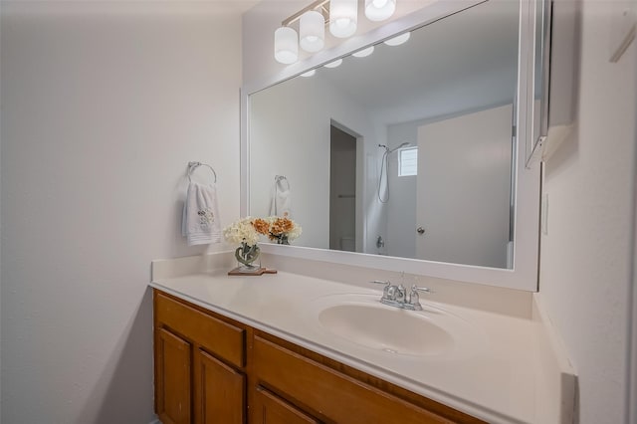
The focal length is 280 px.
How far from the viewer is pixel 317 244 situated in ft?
4.91

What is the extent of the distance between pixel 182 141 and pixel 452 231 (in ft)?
4.59

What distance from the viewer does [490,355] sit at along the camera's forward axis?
2.26ft

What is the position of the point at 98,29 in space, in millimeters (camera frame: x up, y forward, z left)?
(794, 1220, 958)

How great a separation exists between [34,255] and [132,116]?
2.30ft

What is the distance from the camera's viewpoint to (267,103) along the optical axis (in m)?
1.71

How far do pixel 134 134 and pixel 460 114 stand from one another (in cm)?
144

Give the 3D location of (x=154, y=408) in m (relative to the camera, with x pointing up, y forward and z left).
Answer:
(-1.00, 1.42, 0.83)

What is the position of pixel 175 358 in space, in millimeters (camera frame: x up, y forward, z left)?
(-655, 1253, 638)

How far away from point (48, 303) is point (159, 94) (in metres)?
1.05

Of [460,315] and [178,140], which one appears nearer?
[460,315]

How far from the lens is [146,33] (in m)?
1.37

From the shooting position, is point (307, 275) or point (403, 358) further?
point (307, 275)

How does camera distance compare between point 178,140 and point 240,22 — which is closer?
point 178,140

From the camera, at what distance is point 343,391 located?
70cm

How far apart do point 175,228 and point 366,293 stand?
3.46ft

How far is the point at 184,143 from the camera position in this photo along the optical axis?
1521mm

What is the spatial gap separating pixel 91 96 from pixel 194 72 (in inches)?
21.0

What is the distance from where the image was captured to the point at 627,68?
11.3 inches

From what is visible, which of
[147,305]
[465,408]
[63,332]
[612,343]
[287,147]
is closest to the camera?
[612,343]

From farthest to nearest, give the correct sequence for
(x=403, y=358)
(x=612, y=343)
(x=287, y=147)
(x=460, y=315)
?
(x=287, y=147) > (x=460, y=315) > (x=403, y=358) > (x=612, y=343)

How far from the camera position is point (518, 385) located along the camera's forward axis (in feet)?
1.86

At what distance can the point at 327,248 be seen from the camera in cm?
144
